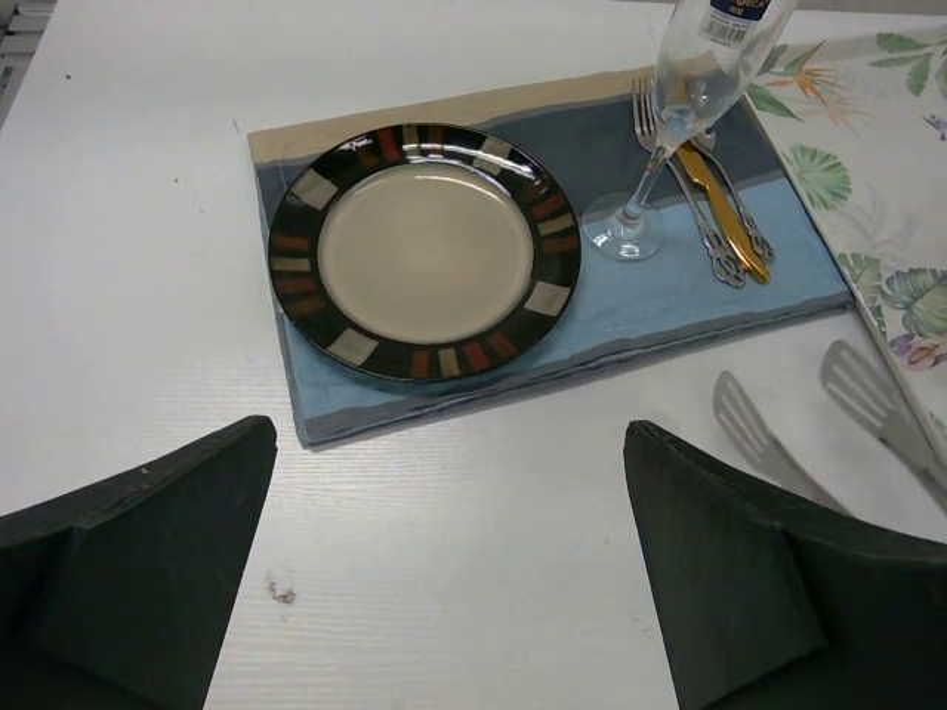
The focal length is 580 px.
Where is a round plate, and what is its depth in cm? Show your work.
Location: (425, 255)
Opposite edges: (268, 252), (579, 252)
Apparent size = 579 - 268 = 311 px
Actual size: about 21.8 cm
Distance from the camera = focal length * actual size / apparent size = 580 * 21.8 / 311 = 40.7 cm
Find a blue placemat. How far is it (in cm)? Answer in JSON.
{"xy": [632, 311], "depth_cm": 41.4}
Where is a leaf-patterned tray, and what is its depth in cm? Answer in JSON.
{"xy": [850, 110], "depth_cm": 51.3}
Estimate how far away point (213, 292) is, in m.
0.414
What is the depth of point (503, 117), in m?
0.482
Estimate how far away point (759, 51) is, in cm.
28.0
